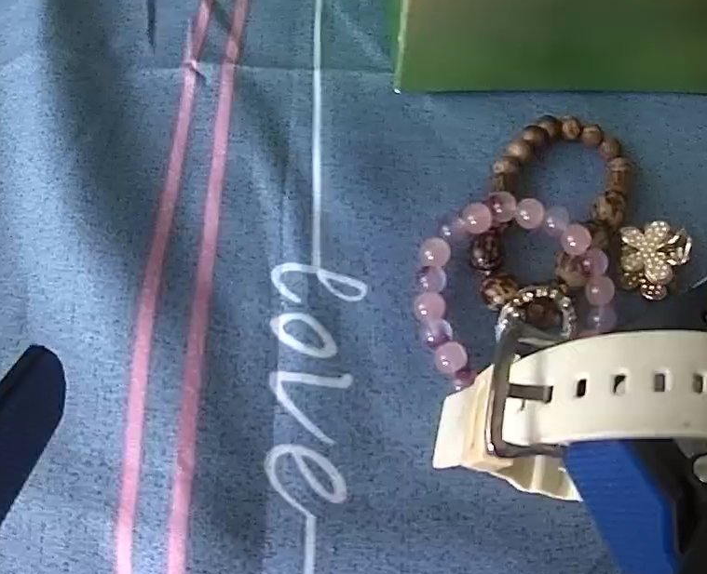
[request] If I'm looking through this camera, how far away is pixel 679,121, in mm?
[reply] approx. 182mm
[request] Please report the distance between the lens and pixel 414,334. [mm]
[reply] approx. 151mm
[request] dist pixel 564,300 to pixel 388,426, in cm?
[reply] approx. 5.6cm
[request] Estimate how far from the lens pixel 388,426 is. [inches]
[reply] approx. 5.6in
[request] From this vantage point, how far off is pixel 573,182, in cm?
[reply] approx. 17.1cm
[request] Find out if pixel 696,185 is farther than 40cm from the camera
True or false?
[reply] false
